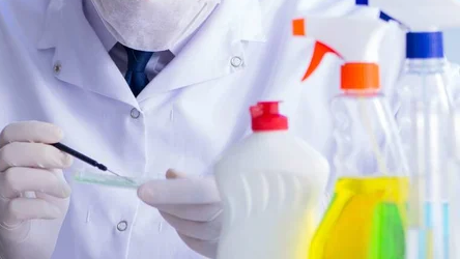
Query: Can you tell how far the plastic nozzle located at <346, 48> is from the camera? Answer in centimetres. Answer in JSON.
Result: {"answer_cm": 104.6}
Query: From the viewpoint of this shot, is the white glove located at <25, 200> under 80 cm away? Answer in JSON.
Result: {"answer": false}
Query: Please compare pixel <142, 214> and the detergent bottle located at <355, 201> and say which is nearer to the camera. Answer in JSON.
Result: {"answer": "detergent bottle located at <355, 201>"}
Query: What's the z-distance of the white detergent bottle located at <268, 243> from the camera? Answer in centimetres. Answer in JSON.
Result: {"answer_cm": 104.6}
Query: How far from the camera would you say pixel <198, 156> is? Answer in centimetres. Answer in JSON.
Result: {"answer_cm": 156.5}
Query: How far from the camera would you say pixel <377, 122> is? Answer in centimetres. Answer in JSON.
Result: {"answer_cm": 103.2}
